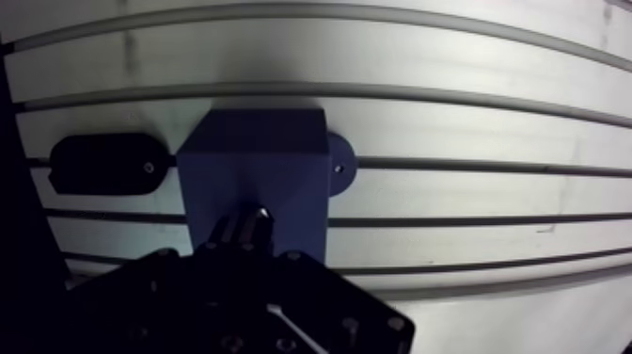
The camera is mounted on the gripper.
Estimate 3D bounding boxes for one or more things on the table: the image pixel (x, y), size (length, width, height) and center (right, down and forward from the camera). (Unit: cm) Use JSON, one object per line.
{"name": "black plastic part", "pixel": [113, 164], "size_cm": [10.7, 4.2, 1.6], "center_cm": [-15.5, -1.1, 23.2]}

